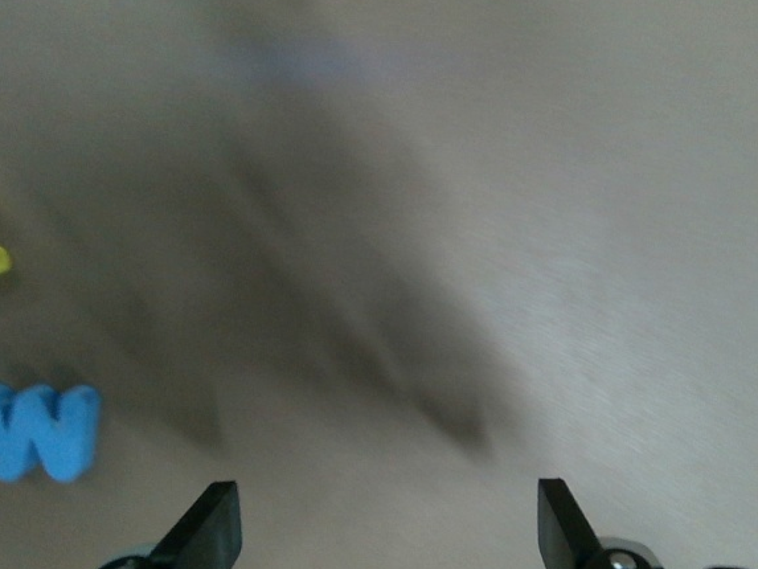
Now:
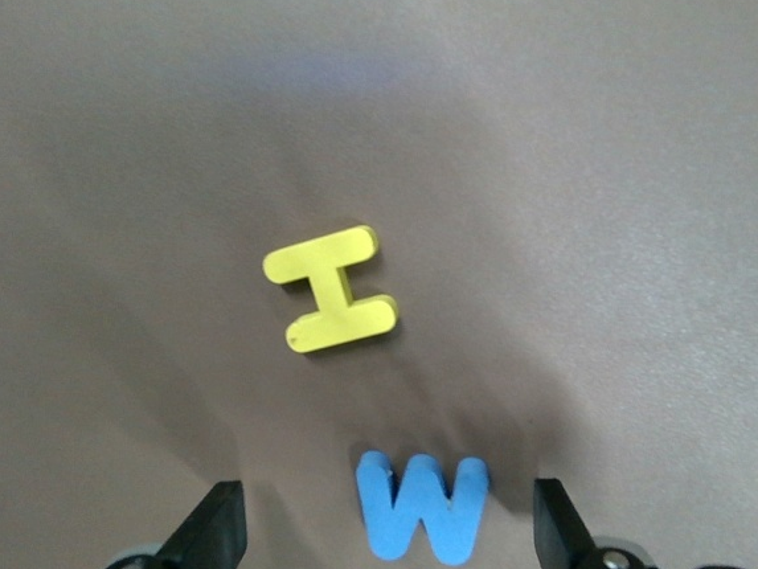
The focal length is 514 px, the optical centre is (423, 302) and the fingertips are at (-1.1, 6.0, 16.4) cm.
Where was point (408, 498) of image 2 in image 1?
[19, 423]
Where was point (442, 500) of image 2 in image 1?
[49, 422]
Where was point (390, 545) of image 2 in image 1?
[8, 467]
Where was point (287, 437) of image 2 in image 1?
out of view
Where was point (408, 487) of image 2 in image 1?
[19, 414]
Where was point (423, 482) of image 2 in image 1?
[33, 408]
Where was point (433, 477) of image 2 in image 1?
[41, 402]
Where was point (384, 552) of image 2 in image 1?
[1, 474]
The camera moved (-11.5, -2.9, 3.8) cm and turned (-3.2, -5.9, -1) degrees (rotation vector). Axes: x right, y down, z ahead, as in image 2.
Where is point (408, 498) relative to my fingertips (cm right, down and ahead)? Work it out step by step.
Match in image 1: (19, 423)
Lens distortion: small
Corrected for the turn = (19, 423) rotated by (3.2, 5.9, 1) degrees = (101, 380)
Disparity in x = 101 - 408 = -307 px
Pixels from centre = 101 - 423 = -322 px
Depth = (focal length × move right - pixels from centre × move ahead) / disparity = (514 × (-11.5) - (-322) × 3.8) / (-307) = (-5911 - (-1223.6)) / (-307) = -4687.4 / (-307) = 15.3 cm
Right of the camera = (x - centre x) × depth / focal length = (408 - 423) × 15.3 / 514 = -0.4 cm
Down from the camera = (y - centre y) × depth / focal length = (498 - 302) × 15.3 / 514 = 5.8 cm
Offset = (right, down, depth) - fingertips = (-0.4, 5.8, 15.3) - (-1.1, 6.0, 16.4) = (0.7, -0.2, -1.1) cm
Between the fingers? yes
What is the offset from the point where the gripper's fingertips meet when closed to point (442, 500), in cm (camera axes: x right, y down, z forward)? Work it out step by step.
Match in image 1: (49, 422)
Lens distortion: small
Corrected for the turn = (49, 422) rotated by (3.2, 5.9, 1) degrees = (126, 380)
Disparity in x = 126 - 442 = -316 px
Pixels from centre = 126 - 423 = -297 px
Depth = (focal length × move right - pixels from centre × move ahead) / disparity = (514 × (-11.5) - (-297) × 3.8) / (-316) = (-5911 - (-1128.6)) / (-316) = -4782.4 / (-316) = 15.1 cm
Right of the camera = (x - centre x) × depth / focal length = (442 - 423) × 15.1 / 514 = 0.6 cm
Down from the camera = (y - centre y) × depth / focal length = (500 - 302) × 15.1 / 514 = 5.8 cm
Offset = (right, down, depth) - fingertips = (0.6, 5.8, 15.1) - (-1.1, 6.0, 16.4) = (1.7, -0.2, -1.3) cm
Between the fingers? yes
